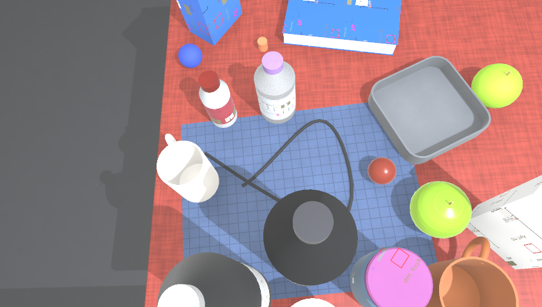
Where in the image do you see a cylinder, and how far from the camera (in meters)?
(263, 44), 0.677 meters

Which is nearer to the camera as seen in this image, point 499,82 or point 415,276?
point 415,276

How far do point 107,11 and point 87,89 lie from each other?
38.1 centimetres

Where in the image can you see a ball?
[190,55]

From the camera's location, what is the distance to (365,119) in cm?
63.4

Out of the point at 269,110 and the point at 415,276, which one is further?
the point at 269,110

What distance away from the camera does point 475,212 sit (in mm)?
543

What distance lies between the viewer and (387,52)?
26.44 inches

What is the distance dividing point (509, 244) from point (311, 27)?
1.506 ft

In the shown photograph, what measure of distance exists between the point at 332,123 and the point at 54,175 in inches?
45.69

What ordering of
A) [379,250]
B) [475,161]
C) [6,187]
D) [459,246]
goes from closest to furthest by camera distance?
[379,250], [459,246], [475,161], [6,187]

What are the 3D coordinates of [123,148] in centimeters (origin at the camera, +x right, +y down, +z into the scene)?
(-54.6, -2.0, 138.0)

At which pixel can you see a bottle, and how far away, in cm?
[275, 88], 54.2 cm

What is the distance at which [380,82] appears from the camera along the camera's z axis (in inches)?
24.58

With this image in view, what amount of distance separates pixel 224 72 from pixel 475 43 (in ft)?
1.50

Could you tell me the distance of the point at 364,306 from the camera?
512 mm

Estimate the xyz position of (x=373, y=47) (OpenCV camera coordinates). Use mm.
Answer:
(183, -190, 663)

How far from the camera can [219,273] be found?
0.32 metres

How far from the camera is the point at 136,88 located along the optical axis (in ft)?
4.80

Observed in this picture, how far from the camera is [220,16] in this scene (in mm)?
671

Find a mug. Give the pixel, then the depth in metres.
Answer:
(472, 281), 0.534 metres
